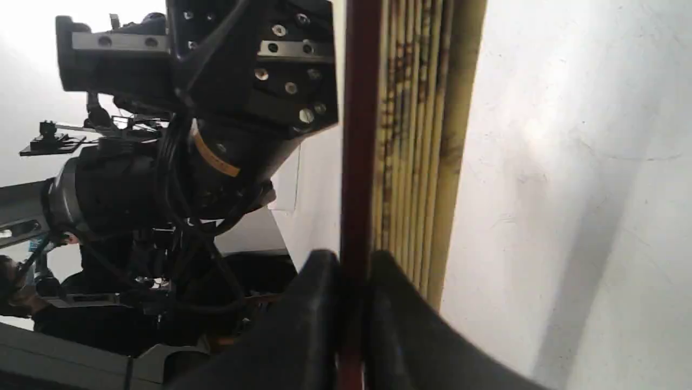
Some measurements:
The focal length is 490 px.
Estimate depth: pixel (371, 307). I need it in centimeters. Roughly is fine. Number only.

10

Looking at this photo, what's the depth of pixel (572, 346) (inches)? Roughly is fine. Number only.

9

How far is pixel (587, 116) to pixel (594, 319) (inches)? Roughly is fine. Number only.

4

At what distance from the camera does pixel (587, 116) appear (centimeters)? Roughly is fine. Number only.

23

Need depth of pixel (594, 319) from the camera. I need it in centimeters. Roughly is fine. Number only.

22

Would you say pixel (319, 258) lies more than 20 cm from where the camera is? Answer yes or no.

No.

